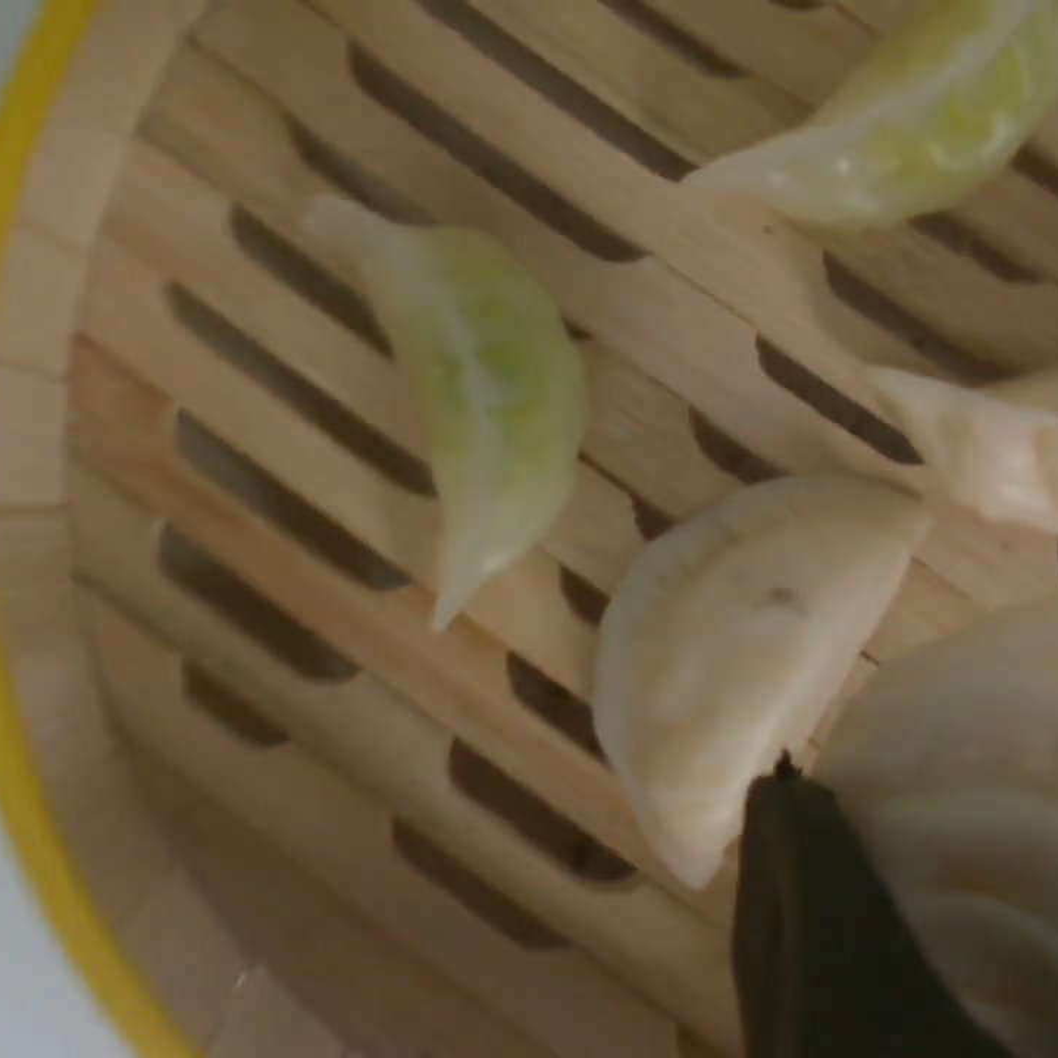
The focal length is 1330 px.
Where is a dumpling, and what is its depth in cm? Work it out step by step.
Pixel: (754, 597)
Edge pixels: (629, 795), (828, 477)
Apparent size = √((828 - 629)² + (795 - 477)²) = 375 px
Physical size ≈ 5.0 cm
Depth = focal length · physical size / apparent size = 1330 · 5.0 / 375 = 17.7 cm
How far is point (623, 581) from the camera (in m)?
0.18
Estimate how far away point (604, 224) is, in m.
0.19
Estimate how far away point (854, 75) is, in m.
0.17
